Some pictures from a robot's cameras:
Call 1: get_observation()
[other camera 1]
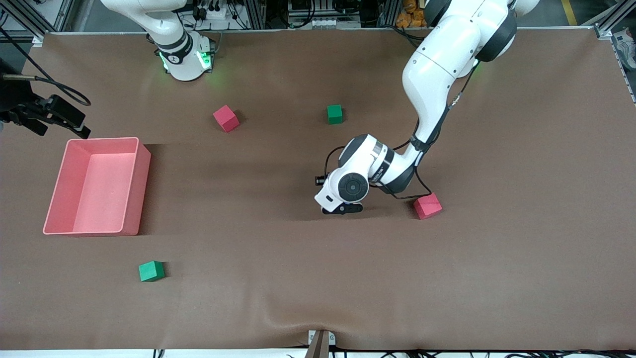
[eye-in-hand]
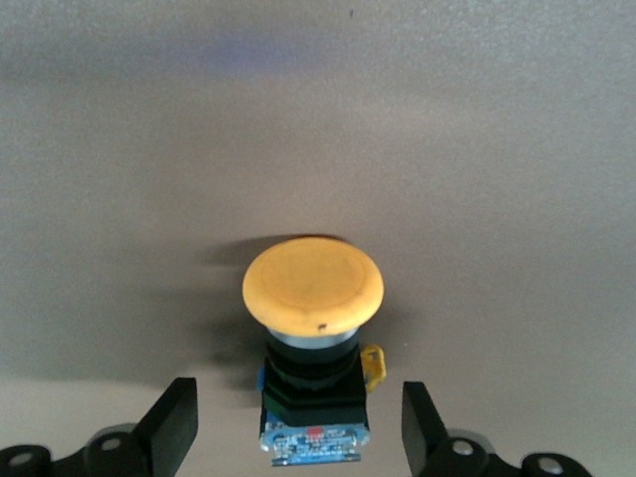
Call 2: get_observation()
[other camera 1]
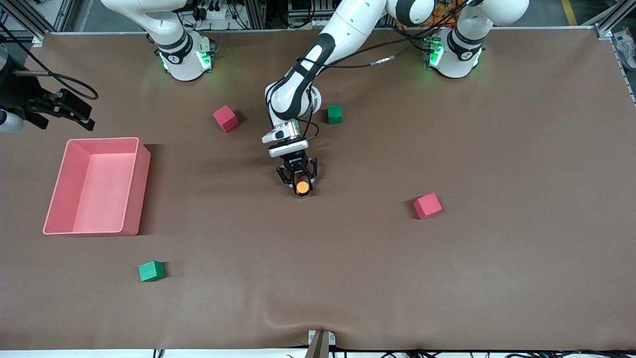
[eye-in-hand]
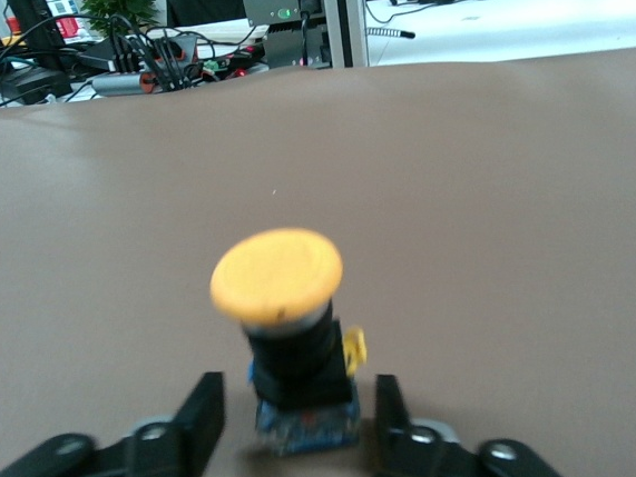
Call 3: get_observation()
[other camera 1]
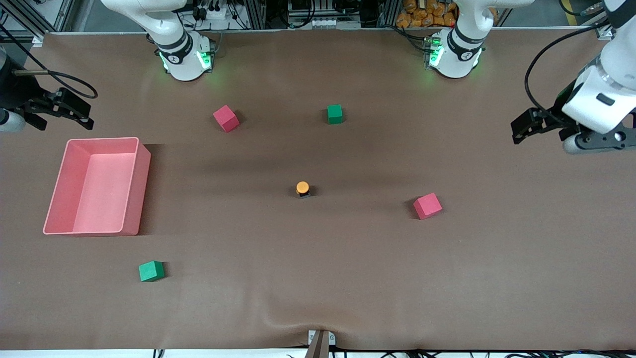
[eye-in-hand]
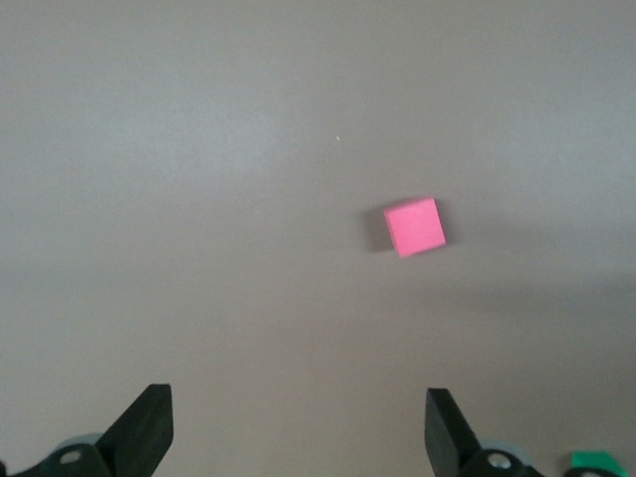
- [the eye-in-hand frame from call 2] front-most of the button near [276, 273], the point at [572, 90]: button near [276, 273]
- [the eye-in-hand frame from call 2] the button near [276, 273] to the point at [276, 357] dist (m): 0.027
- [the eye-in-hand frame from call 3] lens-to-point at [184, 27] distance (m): 0.572
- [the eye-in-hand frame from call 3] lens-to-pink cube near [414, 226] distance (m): 0.531
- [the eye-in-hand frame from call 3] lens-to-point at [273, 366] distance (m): 0.629
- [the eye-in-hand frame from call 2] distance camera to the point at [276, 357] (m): 0.130
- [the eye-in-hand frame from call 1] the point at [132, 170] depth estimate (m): 0.114
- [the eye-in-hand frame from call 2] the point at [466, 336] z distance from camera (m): 0.181
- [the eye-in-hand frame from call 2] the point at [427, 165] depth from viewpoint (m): 0.312
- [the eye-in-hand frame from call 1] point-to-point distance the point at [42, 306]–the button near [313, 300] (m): 0.090
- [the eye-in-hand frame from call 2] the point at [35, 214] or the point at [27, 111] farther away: point at [27, 111]
